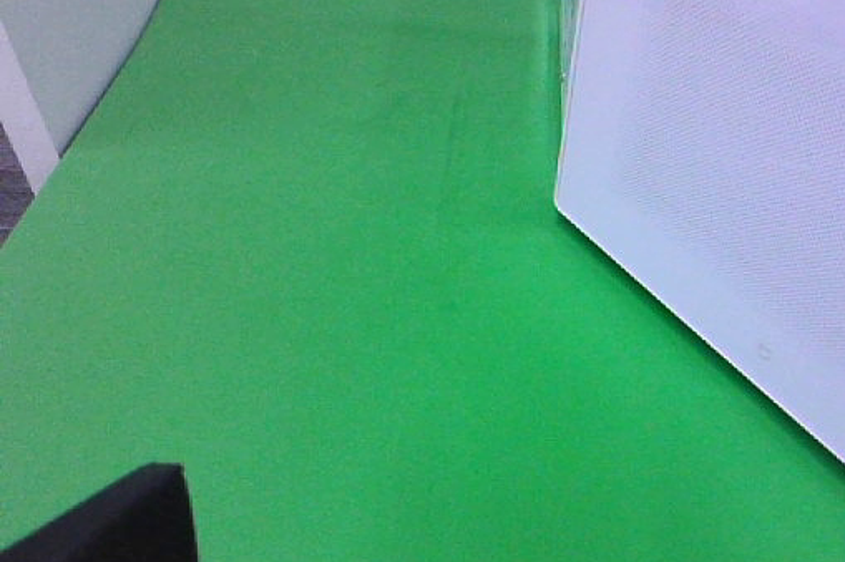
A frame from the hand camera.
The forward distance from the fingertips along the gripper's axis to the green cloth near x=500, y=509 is 9.5 inches.
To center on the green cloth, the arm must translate left.
